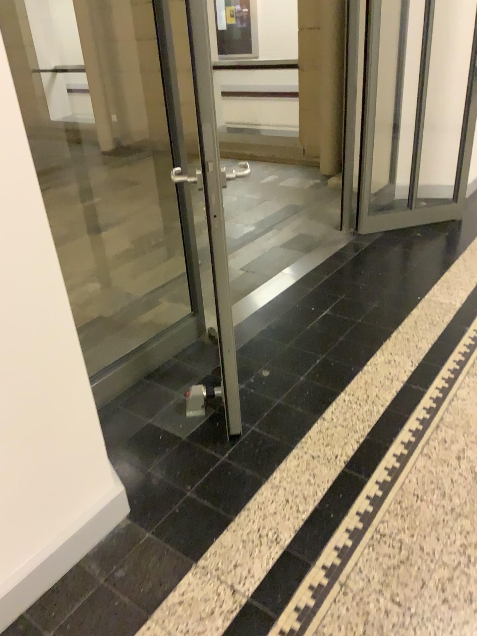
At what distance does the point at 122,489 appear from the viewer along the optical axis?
187 cm

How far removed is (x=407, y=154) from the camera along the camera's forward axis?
433 centimetres

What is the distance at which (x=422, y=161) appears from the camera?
4.35 m

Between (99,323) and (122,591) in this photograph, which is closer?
(122,591)

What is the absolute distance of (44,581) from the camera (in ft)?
5.25

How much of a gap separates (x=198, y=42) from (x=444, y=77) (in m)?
3.26

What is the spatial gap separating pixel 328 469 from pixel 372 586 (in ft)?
1.54

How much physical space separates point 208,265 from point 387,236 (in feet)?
8.18

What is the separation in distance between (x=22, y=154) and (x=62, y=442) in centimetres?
80

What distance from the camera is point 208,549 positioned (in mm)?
1700

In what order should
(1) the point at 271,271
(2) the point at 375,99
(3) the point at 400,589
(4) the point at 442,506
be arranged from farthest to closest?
(2) the point at 375,99 > (1) the point at 271,271 > (4) the point at 442,506 > (3) the point at 400,589

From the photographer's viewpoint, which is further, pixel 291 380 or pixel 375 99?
pixel 375 99

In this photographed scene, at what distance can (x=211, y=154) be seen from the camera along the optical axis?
5.10ft

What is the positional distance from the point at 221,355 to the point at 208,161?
908mm

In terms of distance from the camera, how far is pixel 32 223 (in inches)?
50.8

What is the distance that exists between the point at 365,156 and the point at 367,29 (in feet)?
2.52

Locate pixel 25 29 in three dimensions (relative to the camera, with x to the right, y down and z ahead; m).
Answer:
(-0.69, -0.92, 1.72)

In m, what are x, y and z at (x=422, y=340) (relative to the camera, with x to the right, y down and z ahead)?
(0.93, 0.15, 2.67)

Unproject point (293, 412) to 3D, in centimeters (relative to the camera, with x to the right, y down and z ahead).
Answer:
(24, 43, 226)

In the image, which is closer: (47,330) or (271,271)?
(47,330)

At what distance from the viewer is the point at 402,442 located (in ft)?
6.74

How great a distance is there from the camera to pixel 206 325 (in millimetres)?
2779

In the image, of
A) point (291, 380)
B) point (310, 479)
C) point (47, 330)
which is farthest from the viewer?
point (291, 380)
